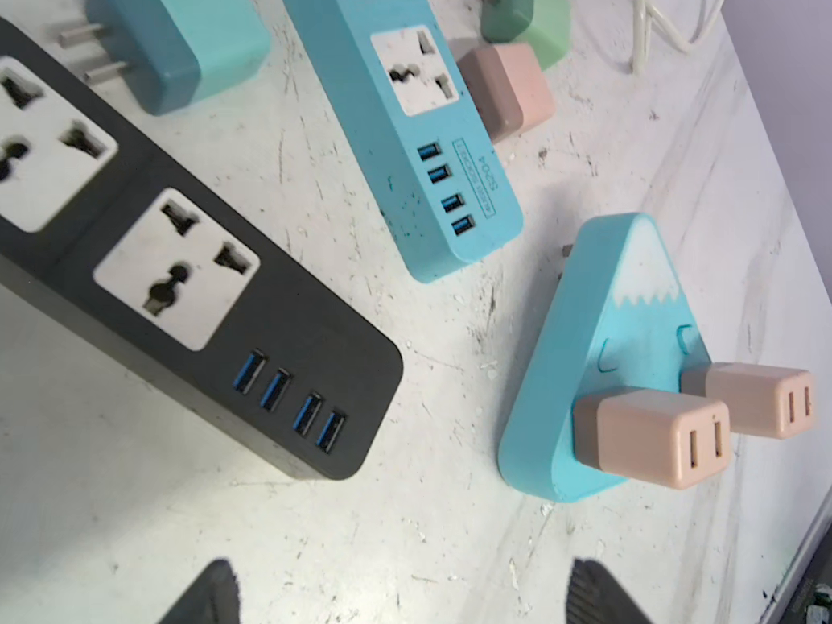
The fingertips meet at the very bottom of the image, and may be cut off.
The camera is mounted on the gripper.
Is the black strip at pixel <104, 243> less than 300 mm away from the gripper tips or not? yep
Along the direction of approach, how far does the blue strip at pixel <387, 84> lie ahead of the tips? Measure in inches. approximately 6.5 in
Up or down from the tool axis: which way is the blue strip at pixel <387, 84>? up
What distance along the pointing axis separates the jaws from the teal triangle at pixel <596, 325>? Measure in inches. approximately 5.6 in
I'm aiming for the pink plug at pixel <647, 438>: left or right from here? right
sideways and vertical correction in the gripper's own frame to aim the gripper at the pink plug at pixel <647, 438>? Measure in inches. right: 3.4 in, then down: 1.9 in
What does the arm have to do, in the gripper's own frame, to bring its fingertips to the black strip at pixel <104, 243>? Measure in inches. left: 3.2 in, then up: 1.2 in, then forward: 3.0 in
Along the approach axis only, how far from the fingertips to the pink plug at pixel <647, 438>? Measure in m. approximately 0.091 m
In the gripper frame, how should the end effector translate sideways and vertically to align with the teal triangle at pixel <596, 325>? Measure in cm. right: 8.3 cm, then down: 3.5 cm
